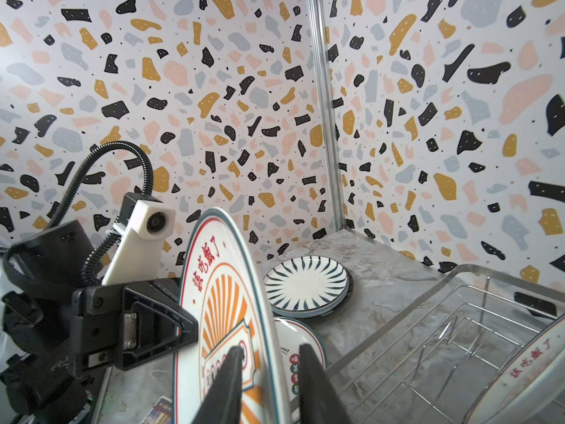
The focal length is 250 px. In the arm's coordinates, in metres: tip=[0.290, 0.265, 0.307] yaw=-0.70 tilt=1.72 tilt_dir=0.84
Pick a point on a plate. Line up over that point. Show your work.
Plate: at (223, 297)
Where the gripper would land: (268, 357)
Error right in the image ≈ -0.028 m
Error up in the image ≈ 0.051 m
Image right, in the arm's axes = (cos(yaw), sin(yaw)) = (cos(-0.70), sin(-0.70)) = (0.765, -0.644)
Image up, in the arm's axes = (-sin(yaw), cos(yaw)) = (0.644, 0.765)
Move = error right × image right + error up × image up = -0.028 × (0.765, -0.644) + 0.051 × (0.644, 0.765) = (0.011, 0.057) m
New position = tip + move = (0.290, 0.265) + (0.011, 0.057) = (0.301, 0.322) m
Length of the move = √(0.011² + 0.057²) = 0.058 m
Lined up before the move (within 0.02 m)? 0.058 ≥ 0.02, so no
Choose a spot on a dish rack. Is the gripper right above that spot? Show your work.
Dish rack: at (409, 381)
Where the gripper would land: (268, 357)
Error right in the image ≈ 0.162 m
Error up in the image ≈ 0.197 m, ignoring height (the point only appears below the landing spot because of the viewpoint)
Image right, in the arm's axes = (cos(yaw), sin(yaw)) = (cos(-0.70), sin(-0.70)) = (0.765, -0.644)
Image up, in the arm's axes = (-sin(yaw), cos(yaw)) = (0.644, 0.765)
Move = error right × image right + error up × image up = 0.162 × (0.765, -0.644) + 0.197 × (0.644, 0.765) = (0.251, 0.046) m
New position = tip + move = (0.290, 0.265) + (0.251, 0.046) = (0.541, 0.311) m
Length of the move = √(0.251² + 0.046²) = 0.255 m
Lined up (within 0.02 m)? 0.255 ≥ 0.02, so no
